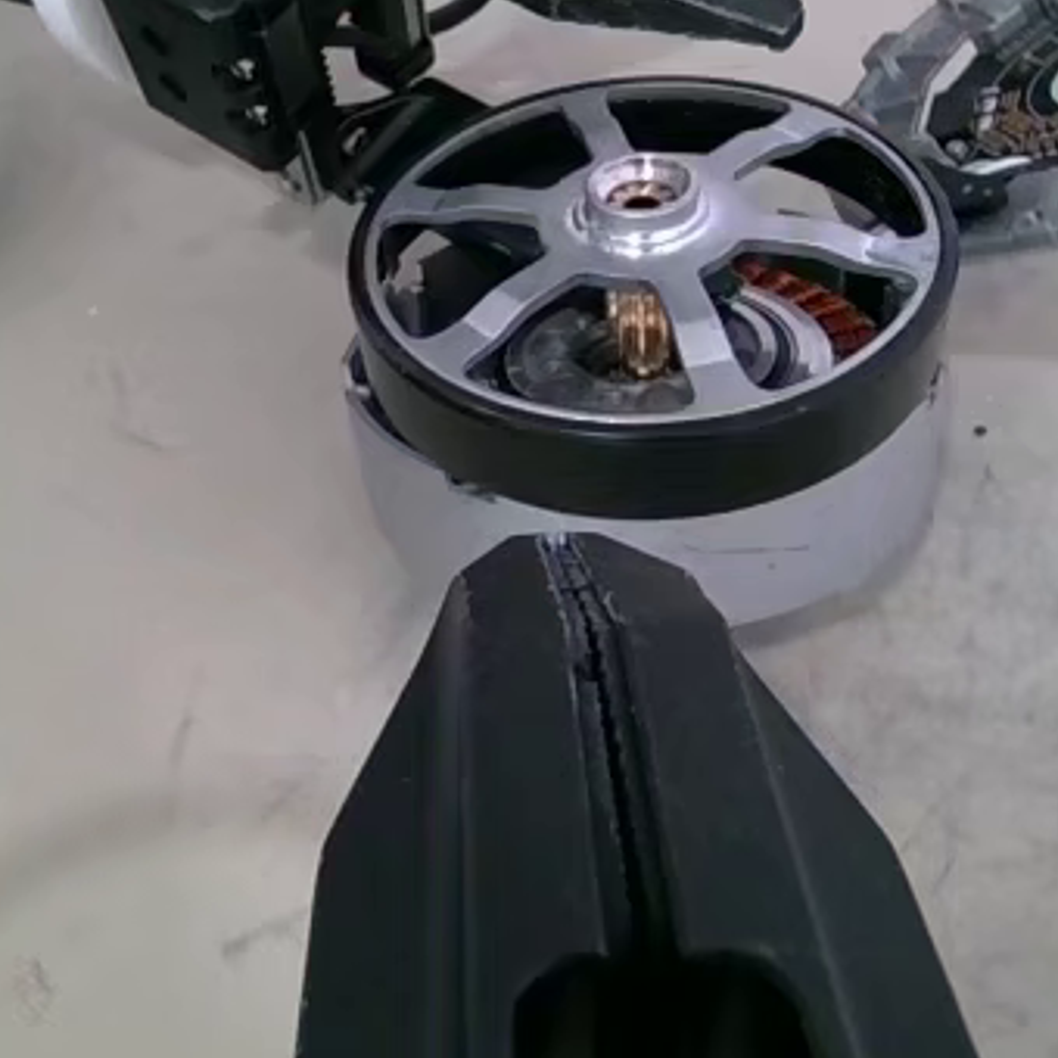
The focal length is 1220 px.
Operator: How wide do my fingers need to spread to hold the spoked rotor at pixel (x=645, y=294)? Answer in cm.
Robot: 8.1 cm
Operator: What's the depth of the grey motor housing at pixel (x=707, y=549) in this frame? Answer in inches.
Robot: 6.6 in
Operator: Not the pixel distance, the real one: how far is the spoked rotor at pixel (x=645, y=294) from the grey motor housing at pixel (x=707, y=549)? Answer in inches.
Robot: 1.4 in
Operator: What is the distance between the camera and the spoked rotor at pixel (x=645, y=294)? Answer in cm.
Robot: 16.7 cm
